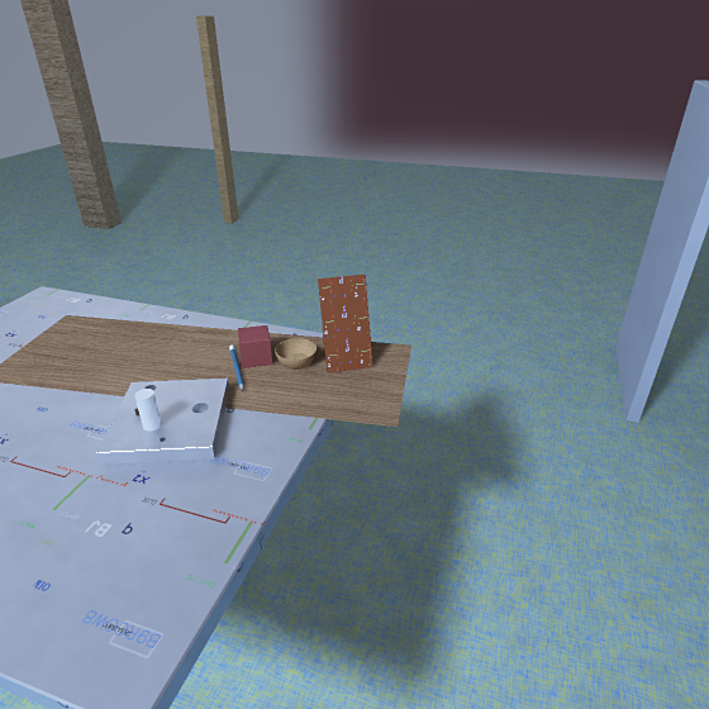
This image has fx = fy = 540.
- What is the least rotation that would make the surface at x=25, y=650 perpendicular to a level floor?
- 90 degrees
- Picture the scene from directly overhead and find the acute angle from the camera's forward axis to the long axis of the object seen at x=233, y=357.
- 18 degrees
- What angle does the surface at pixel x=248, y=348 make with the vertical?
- 2 degrees
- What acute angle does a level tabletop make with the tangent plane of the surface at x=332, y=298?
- 69 degrees
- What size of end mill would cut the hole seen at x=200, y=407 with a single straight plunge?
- 2 centimetres
